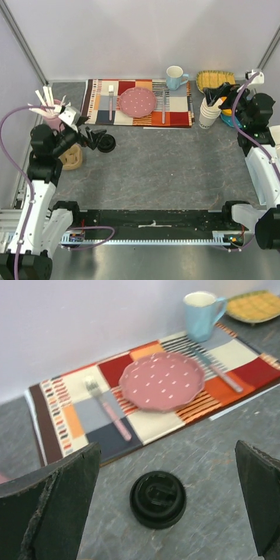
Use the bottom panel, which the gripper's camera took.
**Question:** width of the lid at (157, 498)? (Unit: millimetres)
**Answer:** 88 mm.

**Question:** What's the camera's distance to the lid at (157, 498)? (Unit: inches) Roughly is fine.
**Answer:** 14 in.

